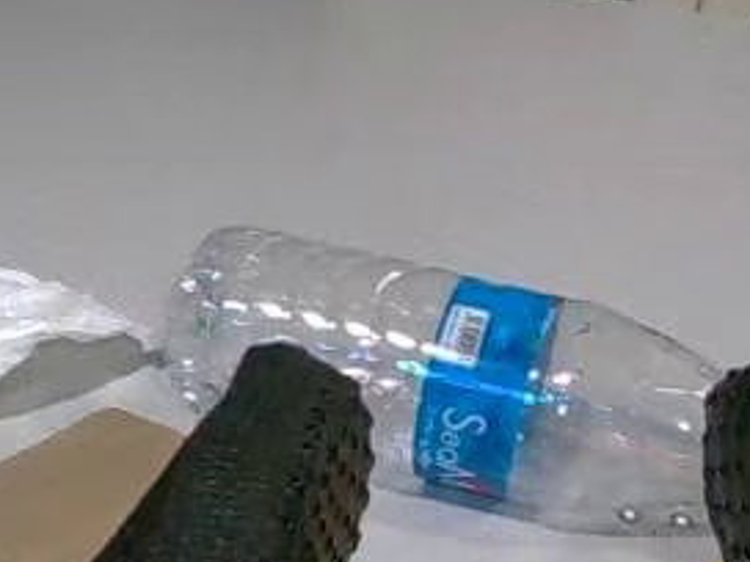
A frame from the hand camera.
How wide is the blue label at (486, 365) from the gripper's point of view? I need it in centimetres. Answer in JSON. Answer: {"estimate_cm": 2.5}
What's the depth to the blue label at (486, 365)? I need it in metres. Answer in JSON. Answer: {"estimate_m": 0.247}
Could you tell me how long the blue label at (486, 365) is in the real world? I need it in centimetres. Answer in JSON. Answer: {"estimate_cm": 4.7}
